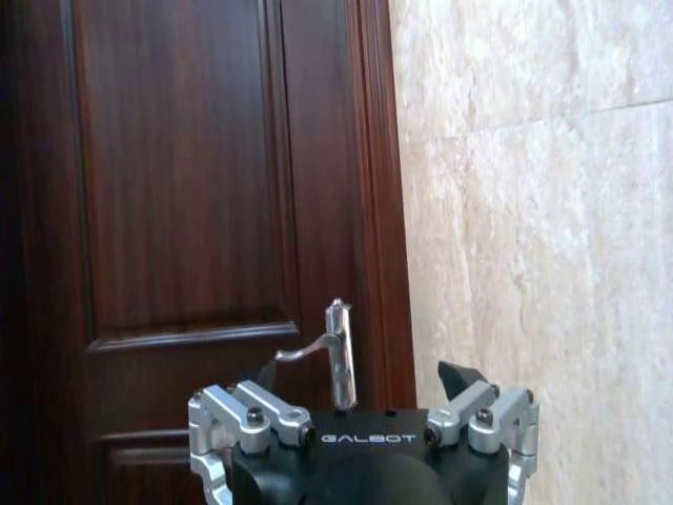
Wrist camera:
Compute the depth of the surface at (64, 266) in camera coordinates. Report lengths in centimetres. 67.4
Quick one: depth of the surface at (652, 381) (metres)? 0.429
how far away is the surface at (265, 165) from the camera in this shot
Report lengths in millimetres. 612
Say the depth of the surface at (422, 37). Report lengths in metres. 0.475
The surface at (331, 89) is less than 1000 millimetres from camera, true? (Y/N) Y
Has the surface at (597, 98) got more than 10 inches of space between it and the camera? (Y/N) Y
